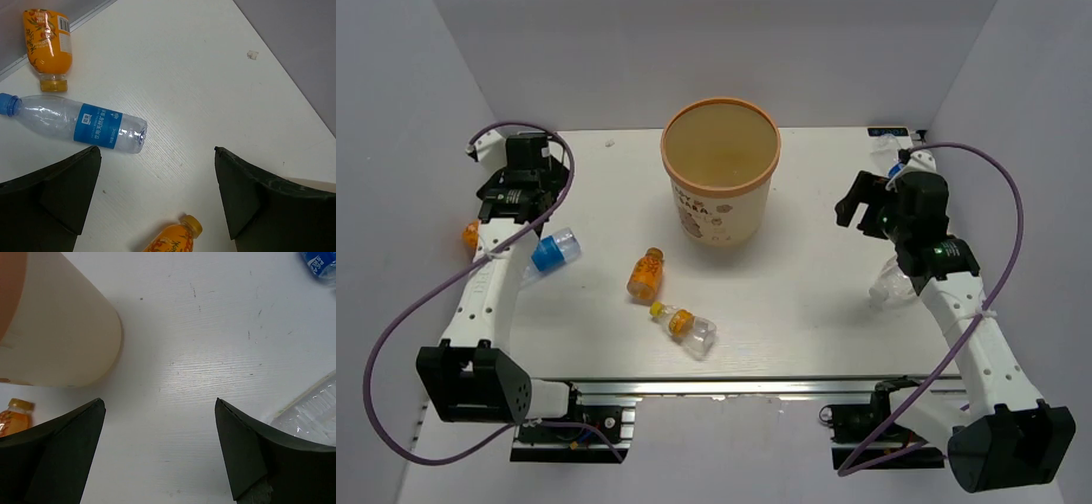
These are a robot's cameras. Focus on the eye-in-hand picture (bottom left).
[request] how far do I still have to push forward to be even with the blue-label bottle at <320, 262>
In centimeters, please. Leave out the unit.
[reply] 25.0
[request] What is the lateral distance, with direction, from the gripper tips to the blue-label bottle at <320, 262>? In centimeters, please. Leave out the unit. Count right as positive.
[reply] +23.3
